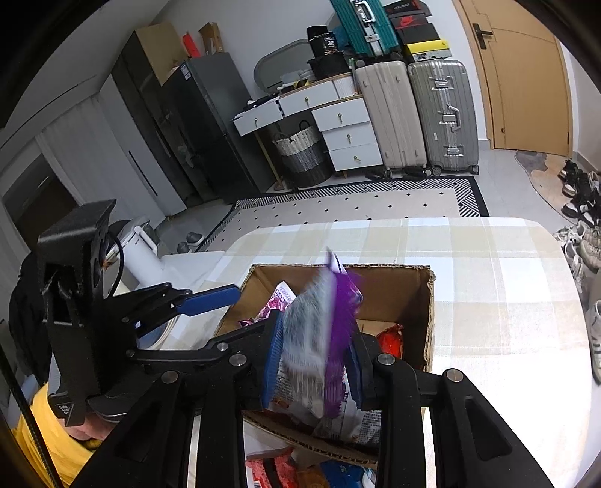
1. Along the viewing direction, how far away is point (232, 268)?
51.8 cm
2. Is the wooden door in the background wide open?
No, it appears closed.
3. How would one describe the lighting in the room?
Bright and fairly even.
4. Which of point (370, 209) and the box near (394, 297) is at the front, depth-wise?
the box near (394, 297)
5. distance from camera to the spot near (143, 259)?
83.3 cm
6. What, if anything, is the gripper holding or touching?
The gripper is holding a shiny packet with silver and purple colouring.
